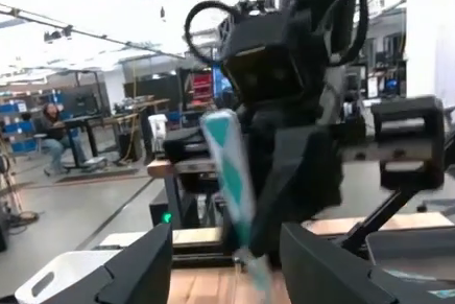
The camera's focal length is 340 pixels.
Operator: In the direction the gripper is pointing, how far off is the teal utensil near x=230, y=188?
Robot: 7.1 centimeters.
